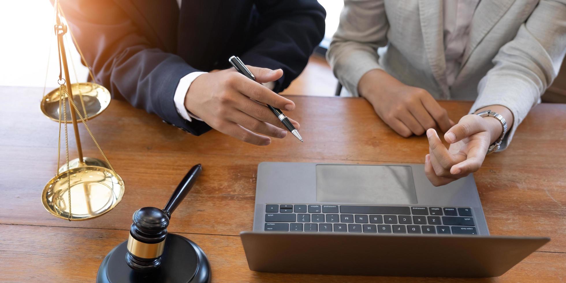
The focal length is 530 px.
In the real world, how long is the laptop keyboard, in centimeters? 24.5cm
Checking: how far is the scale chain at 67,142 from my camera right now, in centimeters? 60.5cm
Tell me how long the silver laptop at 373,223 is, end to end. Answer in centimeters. 33.7cm
